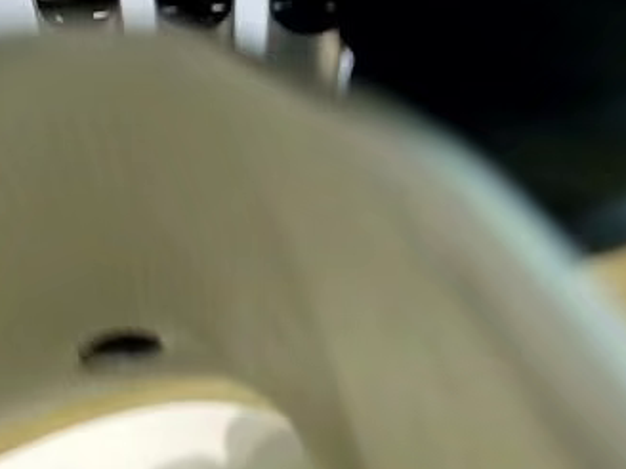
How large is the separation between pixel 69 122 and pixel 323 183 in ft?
0.09

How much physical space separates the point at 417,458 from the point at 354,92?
48 millimetres

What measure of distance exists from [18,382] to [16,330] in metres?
0.01

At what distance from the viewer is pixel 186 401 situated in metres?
0.10

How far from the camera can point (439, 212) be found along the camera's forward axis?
6.6cm

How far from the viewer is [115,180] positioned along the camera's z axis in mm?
65

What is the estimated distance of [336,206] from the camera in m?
0.07

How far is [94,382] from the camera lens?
0.09m

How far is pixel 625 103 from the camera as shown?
0.189 feet

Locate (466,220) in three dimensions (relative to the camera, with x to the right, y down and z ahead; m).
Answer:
(0.016, -0.001, 0.065)

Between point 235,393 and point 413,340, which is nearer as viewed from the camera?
point 413,340

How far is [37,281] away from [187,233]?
1.8cm

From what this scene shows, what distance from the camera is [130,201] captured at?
0.219 feet

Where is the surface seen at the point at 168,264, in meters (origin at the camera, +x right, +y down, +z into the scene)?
(-0.018, 0.004, 0.073)

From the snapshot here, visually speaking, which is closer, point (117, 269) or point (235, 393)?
point (117, 269)

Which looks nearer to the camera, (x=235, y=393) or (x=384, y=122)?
(x=384, y=122)

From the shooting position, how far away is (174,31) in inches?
2.39

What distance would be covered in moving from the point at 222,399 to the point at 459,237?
0.164ft

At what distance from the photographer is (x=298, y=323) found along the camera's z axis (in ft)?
0.26

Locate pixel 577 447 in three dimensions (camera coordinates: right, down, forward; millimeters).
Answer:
(28, 22, 64)
